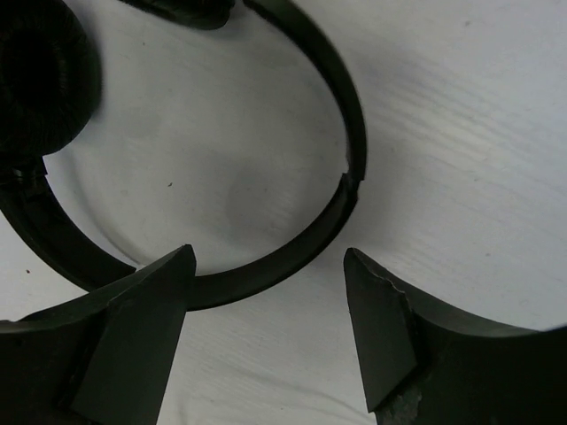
Could you estimate how far the earpad @ (50,66) is from the fingertips of the gripper, in mm? A rough figure will do. 121
